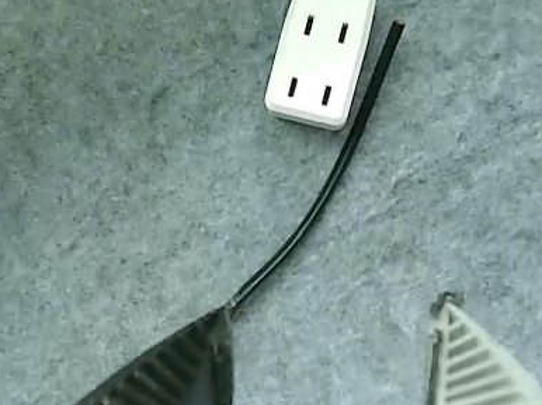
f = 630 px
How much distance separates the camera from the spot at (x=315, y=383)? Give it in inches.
I'd say 10in.
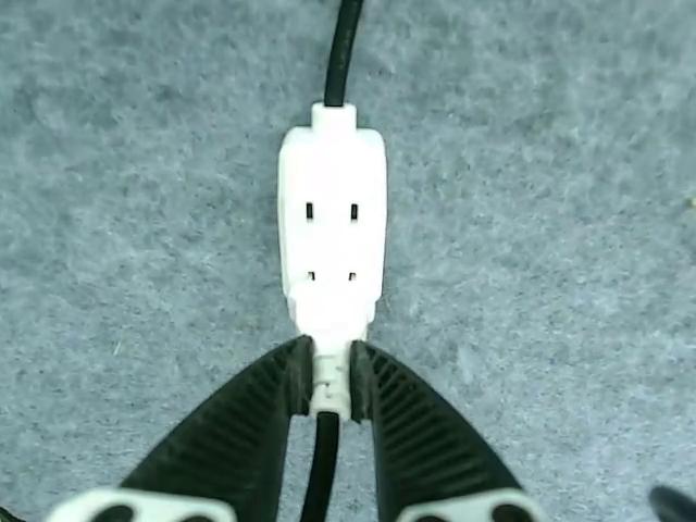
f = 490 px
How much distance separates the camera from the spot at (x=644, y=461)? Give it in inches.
I'd say 8in.
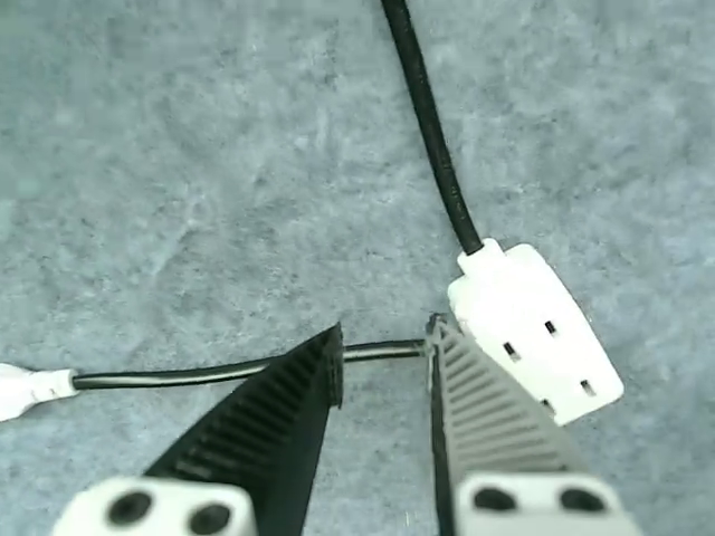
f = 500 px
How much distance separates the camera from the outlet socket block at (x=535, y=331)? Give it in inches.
I'd say 5in.
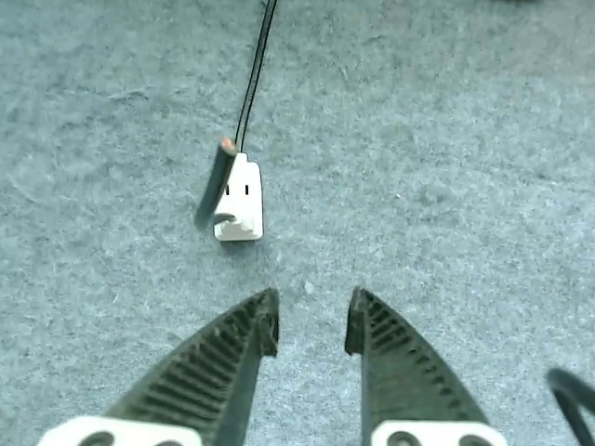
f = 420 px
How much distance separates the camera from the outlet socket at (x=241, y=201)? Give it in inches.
I'd say 10in.
